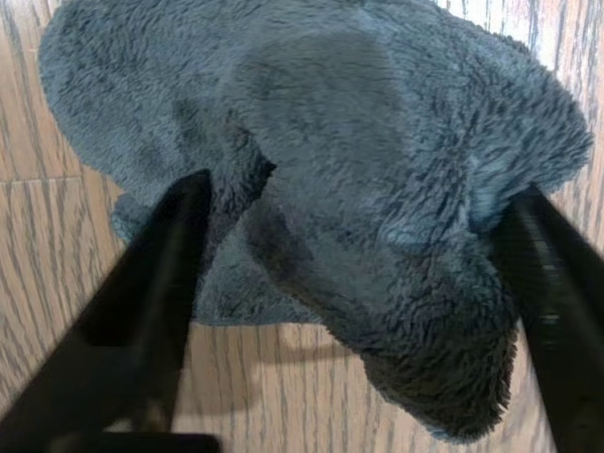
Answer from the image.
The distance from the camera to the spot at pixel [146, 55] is 0.141 metres.
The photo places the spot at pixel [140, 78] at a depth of 0.143 metres.
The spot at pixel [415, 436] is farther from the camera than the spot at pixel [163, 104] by 0.085 metres.
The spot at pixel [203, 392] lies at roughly 0.216 metres from the camera.
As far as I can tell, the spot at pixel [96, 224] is 0.188 metres from the camera.
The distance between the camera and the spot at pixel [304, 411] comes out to 0.222 metres.
